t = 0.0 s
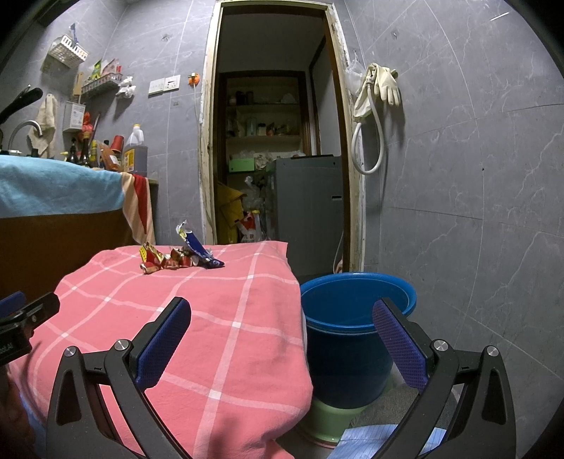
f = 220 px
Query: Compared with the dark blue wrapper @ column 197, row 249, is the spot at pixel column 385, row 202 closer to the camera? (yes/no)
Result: No.
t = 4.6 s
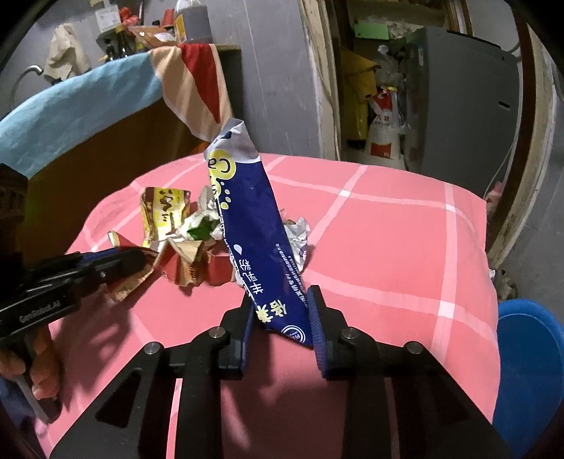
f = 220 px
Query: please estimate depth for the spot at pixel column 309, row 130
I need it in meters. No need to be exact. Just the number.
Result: 0.58
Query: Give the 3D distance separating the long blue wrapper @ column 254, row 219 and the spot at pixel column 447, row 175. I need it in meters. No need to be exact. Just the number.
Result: 1.03
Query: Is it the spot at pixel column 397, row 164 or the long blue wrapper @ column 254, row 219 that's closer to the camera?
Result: long blue wrapper @ column 254, row 219
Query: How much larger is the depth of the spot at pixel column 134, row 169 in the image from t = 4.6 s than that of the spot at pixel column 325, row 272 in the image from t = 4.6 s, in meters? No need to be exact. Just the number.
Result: 0.19
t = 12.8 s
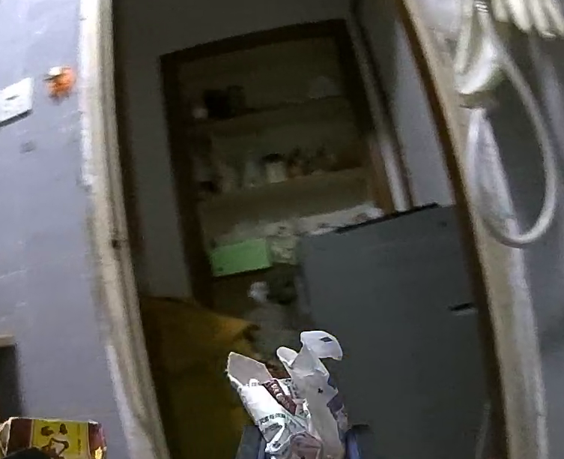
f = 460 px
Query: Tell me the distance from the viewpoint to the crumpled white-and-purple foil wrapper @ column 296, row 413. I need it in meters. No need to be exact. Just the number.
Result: 0.11
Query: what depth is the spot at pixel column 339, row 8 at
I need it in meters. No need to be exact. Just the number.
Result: 2.14
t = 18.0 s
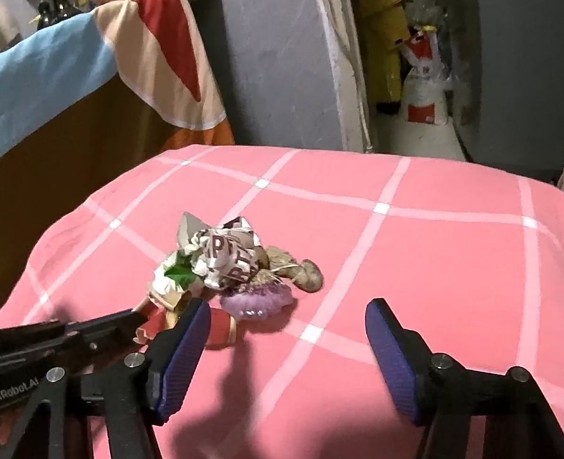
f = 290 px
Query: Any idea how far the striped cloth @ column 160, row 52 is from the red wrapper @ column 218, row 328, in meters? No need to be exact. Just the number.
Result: 0.43
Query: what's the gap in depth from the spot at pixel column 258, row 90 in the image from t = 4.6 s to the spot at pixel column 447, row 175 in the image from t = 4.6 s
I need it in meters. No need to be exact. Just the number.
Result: 0.20
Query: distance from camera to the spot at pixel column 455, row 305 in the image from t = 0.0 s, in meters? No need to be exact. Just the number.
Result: 0.51
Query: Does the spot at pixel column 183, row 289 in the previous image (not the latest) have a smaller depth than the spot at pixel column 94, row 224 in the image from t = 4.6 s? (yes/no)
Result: No.
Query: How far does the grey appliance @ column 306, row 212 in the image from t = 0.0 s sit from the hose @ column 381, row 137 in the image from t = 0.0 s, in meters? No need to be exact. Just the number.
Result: 0.66
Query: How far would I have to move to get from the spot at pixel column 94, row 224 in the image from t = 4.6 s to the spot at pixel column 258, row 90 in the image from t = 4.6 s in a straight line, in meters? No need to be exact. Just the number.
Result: 0.56
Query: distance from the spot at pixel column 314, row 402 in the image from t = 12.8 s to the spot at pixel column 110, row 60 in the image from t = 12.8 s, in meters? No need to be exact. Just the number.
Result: 1.00
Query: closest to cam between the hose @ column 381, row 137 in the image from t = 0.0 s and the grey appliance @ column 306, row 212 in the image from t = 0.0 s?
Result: hose
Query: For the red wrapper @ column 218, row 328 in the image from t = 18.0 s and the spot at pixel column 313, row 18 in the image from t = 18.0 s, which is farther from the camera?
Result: spot at pixel column 313, row 18 in the image from t = 18.0 s
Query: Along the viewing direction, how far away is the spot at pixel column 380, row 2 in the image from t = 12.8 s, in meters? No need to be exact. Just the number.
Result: 1.66
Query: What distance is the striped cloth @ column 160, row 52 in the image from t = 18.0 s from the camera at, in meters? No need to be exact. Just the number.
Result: 0.37
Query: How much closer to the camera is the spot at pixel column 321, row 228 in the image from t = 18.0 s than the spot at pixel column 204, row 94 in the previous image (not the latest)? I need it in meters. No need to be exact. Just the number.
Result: 2.04
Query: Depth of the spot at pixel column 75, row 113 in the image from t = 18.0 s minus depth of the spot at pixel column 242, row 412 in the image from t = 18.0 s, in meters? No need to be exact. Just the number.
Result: 0.17
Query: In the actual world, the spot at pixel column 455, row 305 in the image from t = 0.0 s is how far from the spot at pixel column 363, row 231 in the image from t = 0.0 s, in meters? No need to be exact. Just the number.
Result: 0.58
